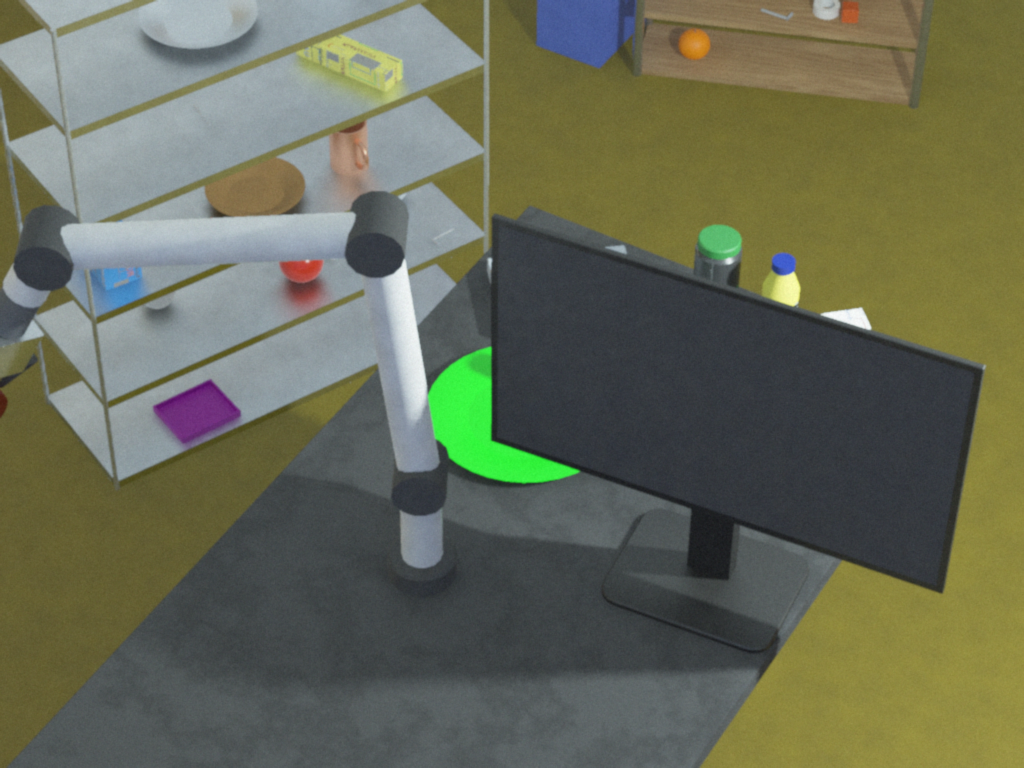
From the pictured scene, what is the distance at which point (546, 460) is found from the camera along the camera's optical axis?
3.30 metres

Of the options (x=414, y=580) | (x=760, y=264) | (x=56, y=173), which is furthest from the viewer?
(x=760, y=264)

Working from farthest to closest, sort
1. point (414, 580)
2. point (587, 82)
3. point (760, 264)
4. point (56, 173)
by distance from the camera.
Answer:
point (587, 82)
point (760, 264)
point (56, 173)
point (414, 580)

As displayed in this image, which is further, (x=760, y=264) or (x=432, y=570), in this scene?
(x=760, y=264)

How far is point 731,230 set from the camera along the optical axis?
3.42 metres

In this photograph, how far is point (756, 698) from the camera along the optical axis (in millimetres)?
4103

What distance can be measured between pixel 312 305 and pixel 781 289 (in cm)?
128.7

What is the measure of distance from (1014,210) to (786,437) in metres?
2.18

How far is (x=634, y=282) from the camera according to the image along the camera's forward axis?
2.89m

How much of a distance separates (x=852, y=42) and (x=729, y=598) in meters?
2.47

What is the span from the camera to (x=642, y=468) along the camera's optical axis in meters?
3.08

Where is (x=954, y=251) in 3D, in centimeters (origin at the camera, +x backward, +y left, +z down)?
(-488.8, -83.2, -24.9)

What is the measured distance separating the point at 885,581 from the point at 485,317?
109.5 cm

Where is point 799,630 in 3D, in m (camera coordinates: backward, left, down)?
(-4.206, -0.465, 0.399)

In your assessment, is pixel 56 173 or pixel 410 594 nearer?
pixel 410 594

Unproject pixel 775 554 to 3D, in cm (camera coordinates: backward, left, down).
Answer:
(-318.5, -32.3, 20.9)

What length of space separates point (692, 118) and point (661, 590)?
218.5cm

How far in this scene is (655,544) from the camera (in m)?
3.20

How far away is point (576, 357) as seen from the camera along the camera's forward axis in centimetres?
300.5

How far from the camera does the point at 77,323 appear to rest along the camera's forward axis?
4422mm

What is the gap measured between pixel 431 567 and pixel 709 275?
0.59 meters

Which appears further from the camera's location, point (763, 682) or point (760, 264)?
point (760, 264)

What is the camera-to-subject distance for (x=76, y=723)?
299.9 cm
